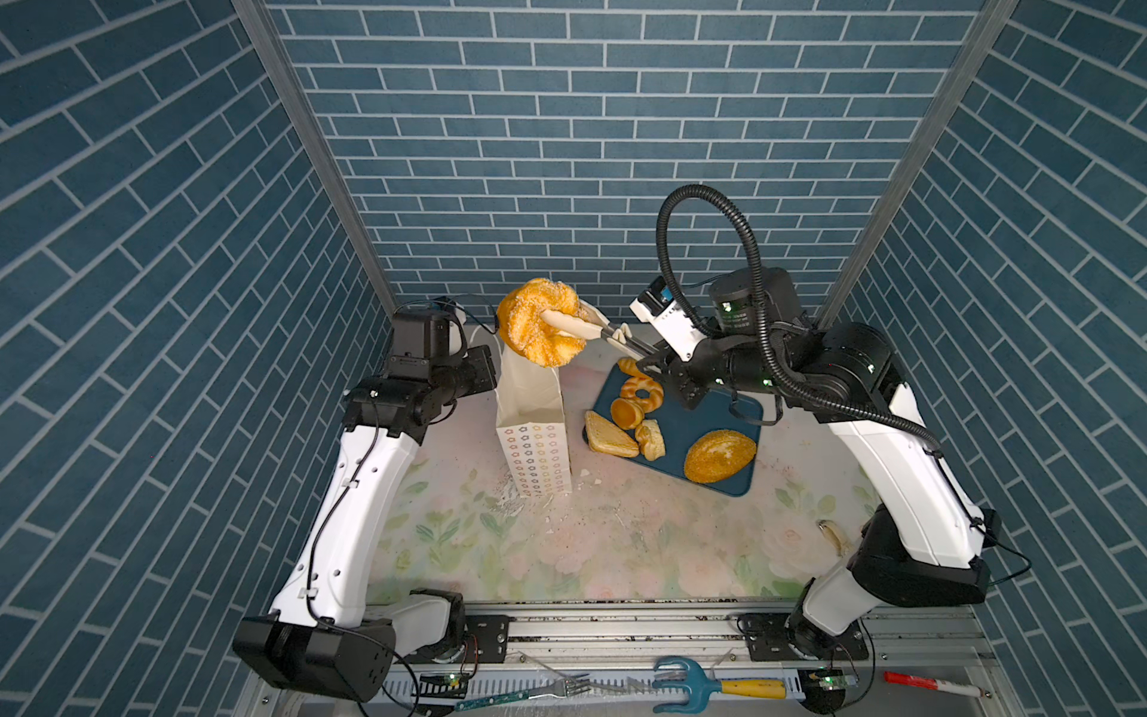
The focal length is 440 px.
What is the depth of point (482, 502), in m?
0.92
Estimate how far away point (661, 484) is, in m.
0.94
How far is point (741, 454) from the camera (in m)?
0.93
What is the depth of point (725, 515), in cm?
90.0
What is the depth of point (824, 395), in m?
0.37
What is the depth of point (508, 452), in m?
0.77
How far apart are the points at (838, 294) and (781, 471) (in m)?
0.53
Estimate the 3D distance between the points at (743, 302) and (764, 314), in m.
0.02
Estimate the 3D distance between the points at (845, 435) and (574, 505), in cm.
62.6
